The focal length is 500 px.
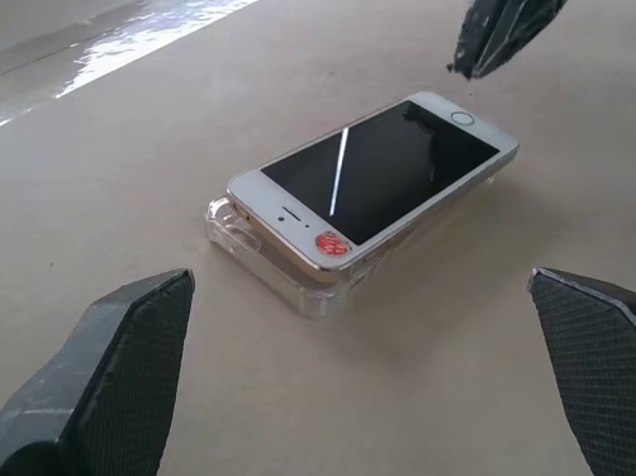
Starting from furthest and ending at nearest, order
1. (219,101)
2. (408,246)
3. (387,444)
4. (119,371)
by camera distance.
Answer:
(219,101), (408,246), (387,444), (119,371)

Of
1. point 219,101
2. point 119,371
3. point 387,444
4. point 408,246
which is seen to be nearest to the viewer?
point 119,371

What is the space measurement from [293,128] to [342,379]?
126mm

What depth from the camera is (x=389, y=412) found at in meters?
0.135

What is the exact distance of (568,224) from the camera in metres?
0.199

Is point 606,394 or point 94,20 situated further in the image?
point 94,20

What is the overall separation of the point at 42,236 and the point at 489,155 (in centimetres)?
17.1

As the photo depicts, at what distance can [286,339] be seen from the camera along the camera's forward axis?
0.495 feet

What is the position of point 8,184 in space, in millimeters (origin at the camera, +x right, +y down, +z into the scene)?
(-114, -20, 185)

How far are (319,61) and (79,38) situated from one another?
0.129 m

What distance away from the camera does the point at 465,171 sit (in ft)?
0.647

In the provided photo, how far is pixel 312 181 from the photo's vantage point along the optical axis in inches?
7.28

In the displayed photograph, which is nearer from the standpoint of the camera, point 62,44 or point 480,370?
point 480,370

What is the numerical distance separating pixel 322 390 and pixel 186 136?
130 mm

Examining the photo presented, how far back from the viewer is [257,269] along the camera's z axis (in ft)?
0.554

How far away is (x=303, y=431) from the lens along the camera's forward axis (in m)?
0.129

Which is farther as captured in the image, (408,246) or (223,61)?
(223,61)

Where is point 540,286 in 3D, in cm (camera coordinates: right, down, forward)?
(4.4, 1.0, 9.9)

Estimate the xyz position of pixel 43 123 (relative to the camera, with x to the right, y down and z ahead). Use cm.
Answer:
(-11.6, -4.9, 21.2)

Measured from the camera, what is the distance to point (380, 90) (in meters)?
0.260

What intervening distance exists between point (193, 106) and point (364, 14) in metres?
0.148

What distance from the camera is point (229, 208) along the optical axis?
0.601 feet

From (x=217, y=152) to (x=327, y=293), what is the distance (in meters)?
0.086
